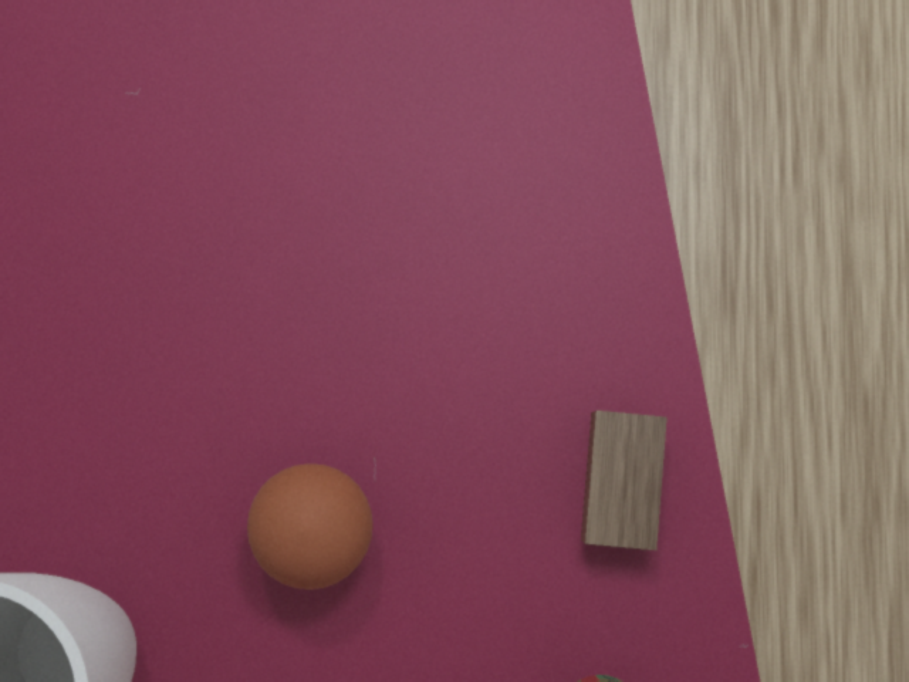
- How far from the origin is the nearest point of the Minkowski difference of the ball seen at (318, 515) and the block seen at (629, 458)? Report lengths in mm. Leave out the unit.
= 98
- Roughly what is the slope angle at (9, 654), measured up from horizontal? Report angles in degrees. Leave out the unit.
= 77
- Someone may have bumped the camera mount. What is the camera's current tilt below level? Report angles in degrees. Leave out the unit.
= 84
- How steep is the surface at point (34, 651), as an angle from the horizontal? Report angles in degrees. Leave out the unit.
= 0
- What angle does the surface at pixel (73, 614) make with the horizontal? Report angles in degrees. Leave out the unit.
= 88
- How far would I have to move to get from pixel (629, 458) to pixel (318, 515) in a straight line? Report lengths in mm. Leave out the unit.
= 146
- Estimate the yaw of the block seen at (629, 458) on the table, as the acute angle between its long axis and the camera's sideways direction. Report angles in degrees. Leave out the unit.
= 85
